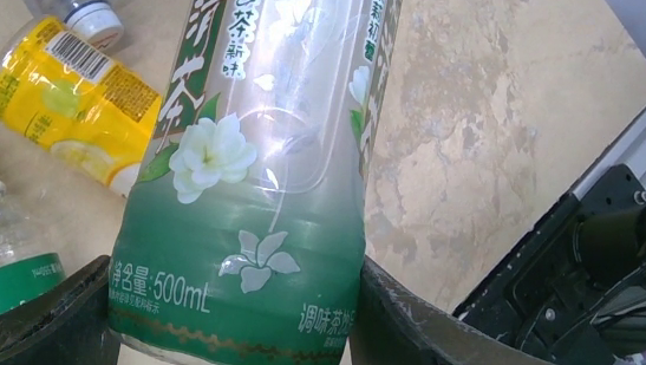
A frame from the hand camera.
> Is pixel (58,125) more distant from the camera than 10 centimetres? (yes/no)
Yes
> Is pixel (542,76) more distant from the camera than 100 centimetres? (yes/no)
No
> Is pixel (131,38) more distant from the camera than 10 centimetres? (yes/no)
Yes
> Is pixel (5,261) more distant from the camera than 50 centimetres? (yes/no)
No
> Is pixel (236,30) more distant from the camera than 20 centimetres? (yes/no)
No
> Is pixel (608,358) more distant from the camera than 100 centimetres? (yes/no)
No
